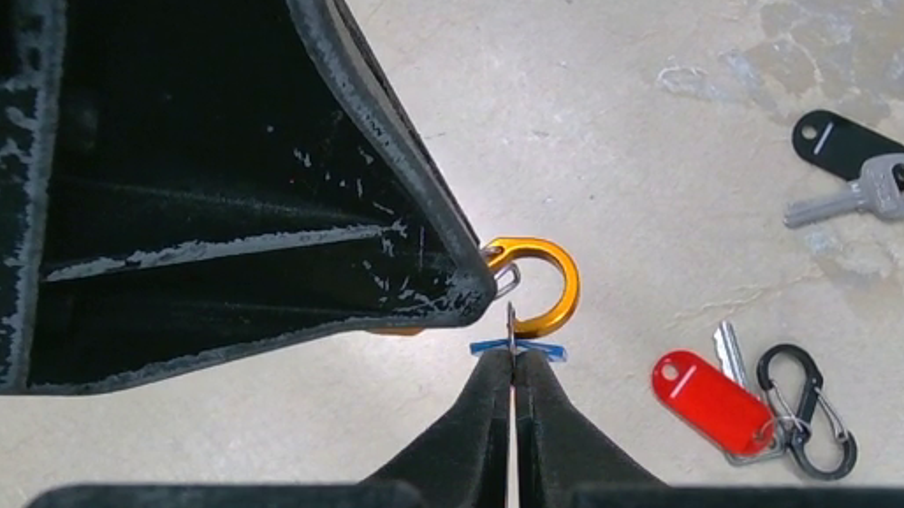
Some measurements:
The estimated width of the red-tagged key at (692, 387) is 2.2cm.
Taking its longest dimension, the red-tagged key at (692, 387) measures about 4.9cm.
Taking depth into account, the red-tagged key at (692, 387) and the black-tagged key at (829, 141) are 11.2cm apart.
